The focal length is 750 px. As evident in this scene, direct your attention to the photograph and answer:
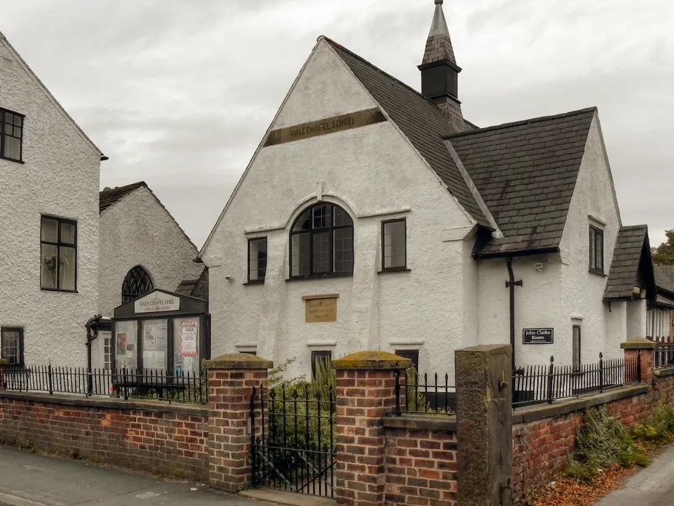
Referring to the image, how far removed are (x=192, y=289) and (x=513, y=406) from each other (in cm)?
1487

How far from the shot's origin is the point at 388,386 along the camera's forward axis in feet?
26.5

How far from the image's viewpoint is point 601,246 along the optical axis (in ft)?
58.4

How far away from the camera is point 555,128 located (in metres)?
17.6

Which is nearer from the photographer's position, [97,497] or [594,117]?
[97,497]

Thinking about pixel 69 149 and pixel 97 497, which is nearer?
pixel 97 497

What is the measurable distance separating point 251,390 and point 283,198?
31.7ft

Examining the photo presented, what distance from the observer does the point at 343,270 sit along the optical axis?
693 inches

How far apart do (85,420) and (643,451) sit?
8283 mm

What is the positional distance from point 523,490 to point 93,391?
1178cm

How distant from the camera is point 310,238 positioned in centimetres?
1819

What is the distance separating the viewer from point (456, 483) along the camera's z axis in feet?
24.4

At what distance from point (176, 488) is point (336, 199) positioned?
31.0 feet

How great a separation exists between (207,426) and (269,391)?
923 mm

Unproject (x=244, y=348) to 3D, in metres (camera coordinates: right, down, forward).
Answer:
(-2.33, 2.38, 18.88)

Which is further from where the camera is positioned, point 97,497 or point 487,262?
point 487,262

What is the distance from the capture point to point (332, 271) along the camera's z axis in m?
17.7

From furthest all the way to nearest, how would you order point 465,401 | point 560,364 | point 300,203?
point 300,203 → point 560,364 → point 465,401

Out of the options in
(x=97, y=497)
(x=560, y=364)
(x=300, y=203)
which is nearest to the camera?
(x=97, y=497)

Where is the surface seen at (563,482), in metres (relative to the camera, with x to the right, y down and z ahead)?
(2.73, 2.77, 9.05)

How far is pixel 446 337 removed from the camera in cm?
1574

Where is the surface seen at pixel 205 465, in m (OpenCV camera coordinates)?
(-1.70, 2.74, 9.67)

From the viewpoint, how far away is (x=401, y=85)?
20.8 m
